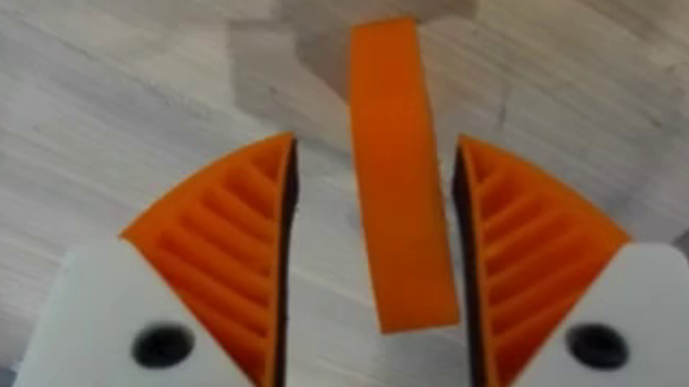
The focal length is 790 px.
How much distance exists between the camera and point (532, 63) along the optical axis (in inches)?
9.75

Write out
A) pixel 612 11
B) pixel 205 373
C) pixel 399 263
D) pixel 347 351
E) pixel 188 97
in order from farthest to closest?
pixel 347 351 > pixel 188 97 > pixel 612 11 > pixel 399 263 > pixel 205 373

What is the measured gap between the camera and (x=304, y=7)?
237 millimetres

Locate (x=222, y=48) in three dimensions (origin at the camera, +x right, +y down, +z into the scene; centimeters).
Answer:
(-3.8, -4.6, 24.6)

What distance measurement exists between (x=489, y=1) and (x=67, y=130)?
0.145m

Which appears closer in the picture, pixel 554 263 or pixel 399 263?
pixel 554 263

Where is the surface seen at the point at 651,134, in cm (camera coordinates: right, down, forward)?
(10.4, -2.0, 26.5)

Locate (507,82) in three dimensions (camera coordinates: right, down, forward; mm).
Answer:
(53, -36, 252)

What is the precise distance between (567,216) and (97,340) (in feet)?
0.291

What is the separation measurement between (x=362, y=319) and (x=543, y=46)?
13.6 centimetres

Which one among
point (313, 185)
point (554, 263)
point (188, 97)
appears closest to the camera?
point (554, 263)

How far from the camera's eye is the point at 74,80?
25.4 cm

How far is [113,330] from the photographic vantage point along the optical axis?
4.91 inches

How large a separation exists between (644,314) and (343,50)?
0.145 m

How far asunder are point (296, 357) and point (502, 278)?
209 millimetres

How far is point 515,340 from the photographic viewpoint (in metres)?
0.129

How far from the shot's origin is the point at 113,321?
127mm

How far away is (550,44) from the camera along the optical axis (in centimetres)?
24.4

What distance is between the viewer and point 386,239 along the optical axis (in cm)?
18.9

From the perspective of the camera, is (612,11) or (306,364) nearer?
(612,11)

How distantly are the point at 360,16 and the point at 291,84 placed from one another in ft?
0.108

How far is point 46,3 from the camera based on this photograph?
9.33 inches
